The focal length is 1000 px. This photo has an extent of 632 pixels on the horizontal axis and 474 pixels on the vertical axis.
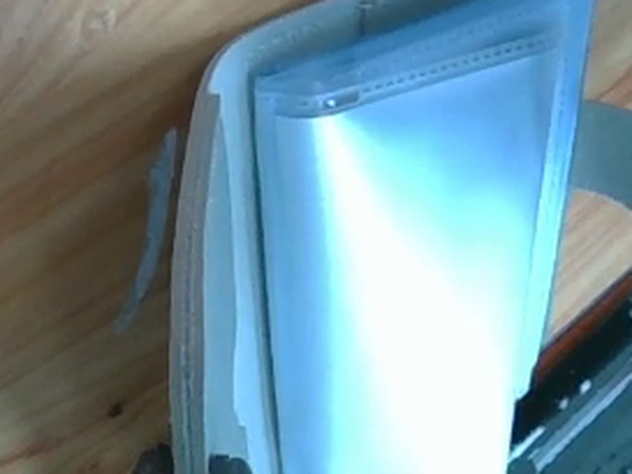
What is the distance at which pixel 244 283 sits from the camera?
6.83 inches

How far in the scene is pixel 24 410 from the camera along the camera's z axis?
154 millimetres

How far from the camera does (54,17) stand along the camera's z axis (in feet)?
0.436

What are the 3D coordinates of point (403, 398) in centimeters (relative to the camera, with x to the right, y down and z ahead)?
(1.6, 3.0, 18.4)

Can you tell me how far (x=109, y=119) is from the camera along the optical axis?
0.146 m

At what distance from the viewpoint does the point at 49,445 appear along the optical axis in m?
0.161

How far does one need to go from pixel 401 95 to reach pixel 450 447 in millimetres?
71

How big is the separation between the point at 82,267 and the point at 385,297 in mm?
53

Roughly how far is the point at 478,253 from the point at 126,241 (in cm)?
6.0

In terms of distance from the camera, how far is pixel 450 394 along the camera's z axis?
7.35 inches

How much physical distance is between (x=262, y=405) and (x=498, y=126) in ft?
0.214

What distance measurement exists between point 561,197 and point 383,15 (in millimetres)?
44

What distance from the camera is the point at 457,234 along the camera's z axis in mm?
173

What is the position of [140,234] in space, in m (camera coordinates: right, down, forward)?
(-0.028, 0.000, 0.158)

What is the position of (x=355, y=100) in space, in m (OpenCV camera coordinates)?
(0.006, -0.021, 0.159)

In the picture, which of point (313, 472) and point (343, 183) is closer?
point (343, 183)

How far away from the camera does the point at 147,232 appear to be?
158 millimetres

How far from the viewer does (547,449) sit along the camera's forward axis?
1.011 feet
